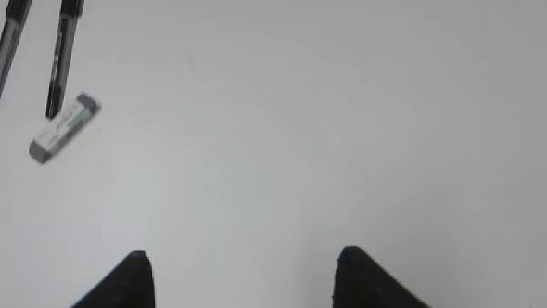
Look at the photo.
### Ignoring the half of the frame that the eraser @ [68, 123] is in, which half remains to look at, left or right?
right

### Measuring the eraser's sideways offset from the gripper along the camera's left-to-right axis, is it negative or positive?
negative

